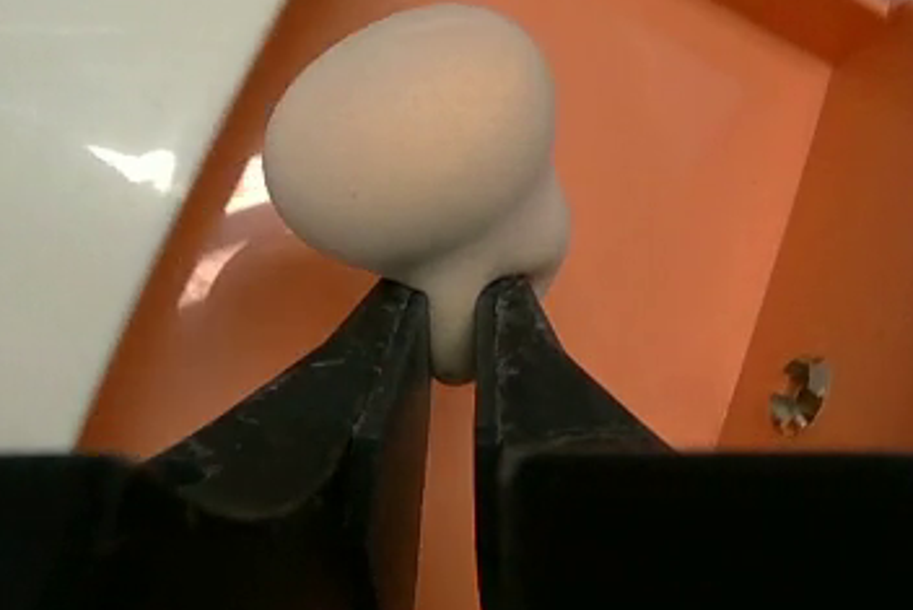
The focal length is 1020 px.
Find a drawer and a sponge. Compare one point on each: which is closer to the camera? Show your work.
Drawer: at (735, 99), depth ≈ 24.7 cm
Sponge: at (416, 149), depth ≈ 12.8 cm
Compare the depths: 12.8 < 24.7
Closer to the camera: sponge
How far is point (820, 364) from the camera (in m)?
0.197
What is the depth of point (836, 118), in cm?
24.5
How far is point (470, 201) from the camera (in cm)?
13.2
